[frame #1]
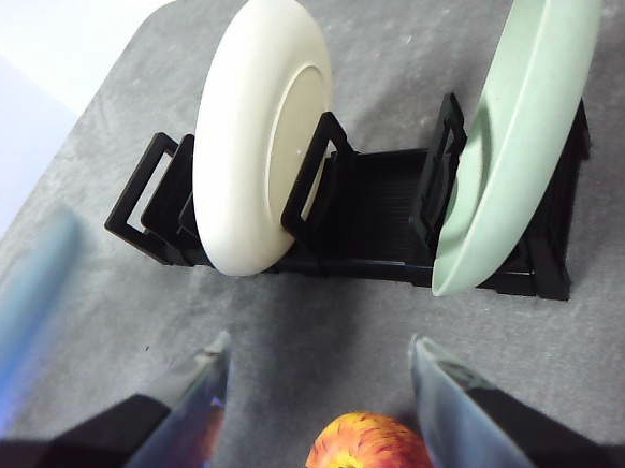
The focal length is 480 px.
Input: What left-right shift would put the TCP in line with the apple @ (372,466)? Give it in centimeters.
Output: right: 2.5
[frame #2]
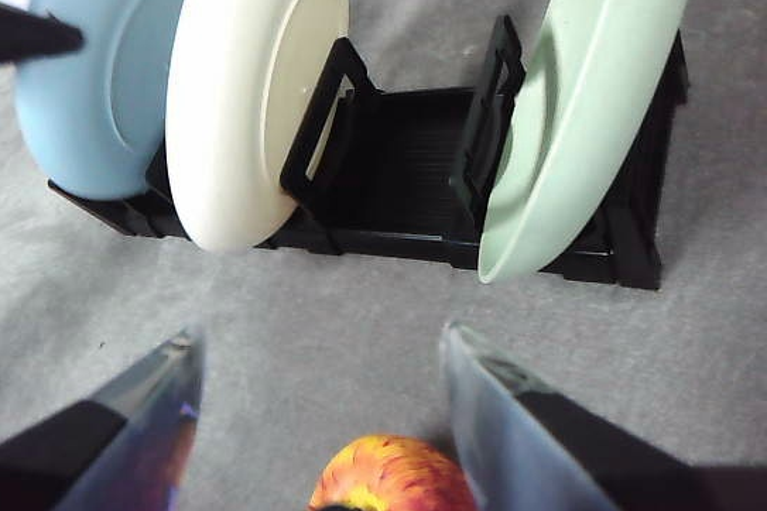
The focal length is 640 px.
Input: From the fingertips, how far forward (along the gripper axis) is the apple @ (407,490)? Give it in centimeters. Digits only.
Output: 7.2
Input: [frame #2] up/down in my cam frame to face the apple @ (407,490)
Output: down
